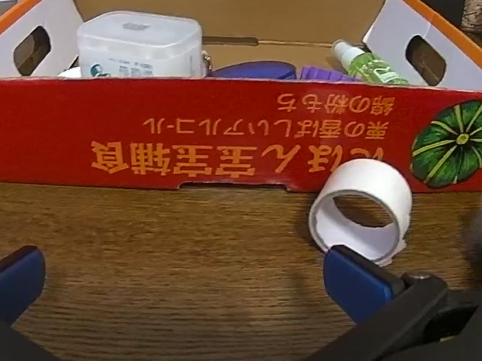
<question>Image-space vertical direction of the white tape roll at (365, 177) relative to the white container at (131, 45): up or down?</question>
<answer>down</answer>
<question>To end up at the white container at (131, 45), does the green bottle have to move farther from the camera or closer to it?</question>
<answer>closer</answer>
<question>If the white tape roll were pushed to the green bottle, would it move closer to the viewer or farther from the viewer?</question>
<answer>farther</answer>
